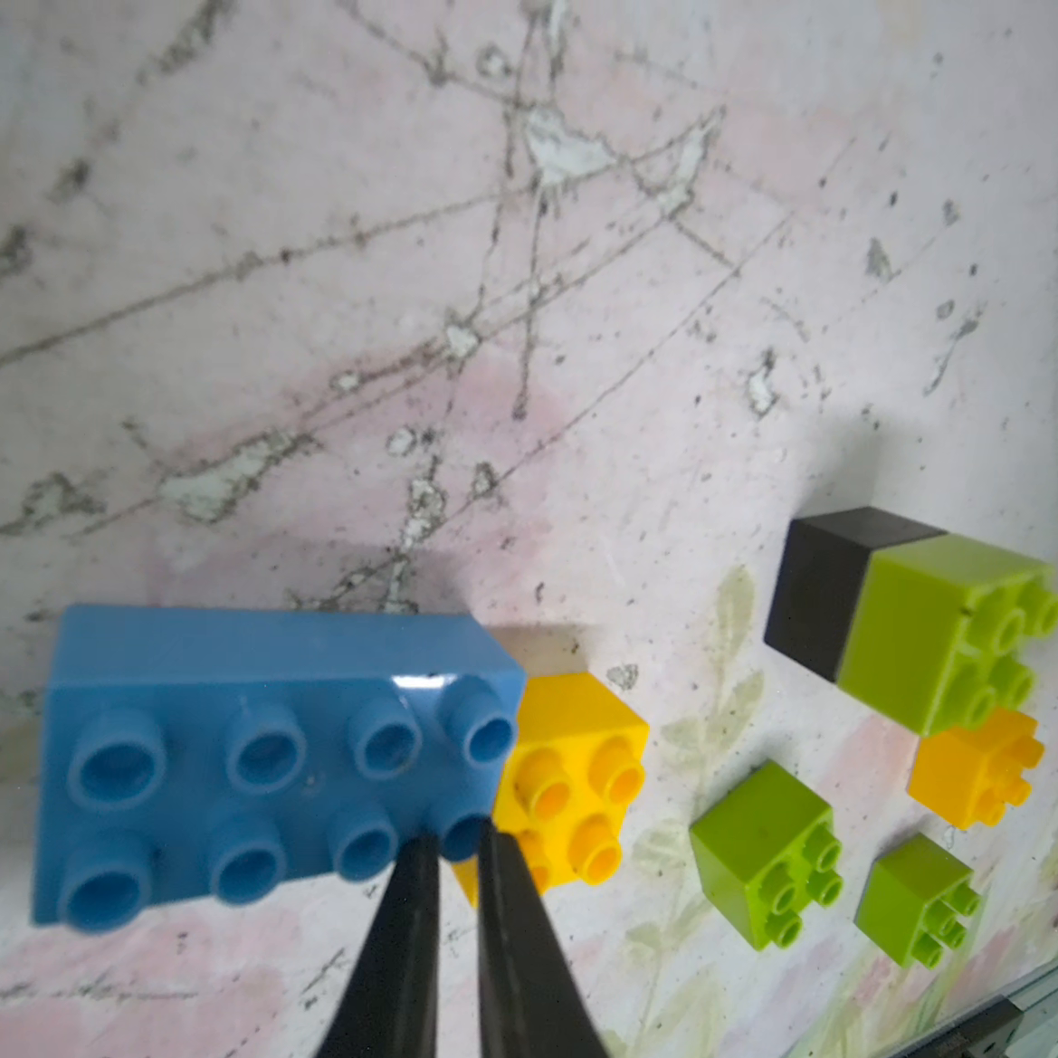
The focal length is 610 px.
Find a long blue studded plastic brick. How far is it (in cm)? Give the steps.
Pixel: (258, 744)
Edges: (41, 767), (498, 781)
Apparent size = √((498 - 41)² + (781 - 767)²) = 457 px
Real size ≈ 5.9 cm
Depth = focal length · real size / apparent size = 610 · 5.9 / 457 = 7.9 cm
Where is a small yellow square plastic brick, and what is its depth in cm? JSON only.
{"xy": [970, 767], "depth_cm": 19.8}
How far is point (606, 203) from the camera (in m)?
0.097
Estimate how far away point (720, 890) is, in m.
0.164
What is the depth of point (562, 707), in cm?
11.1
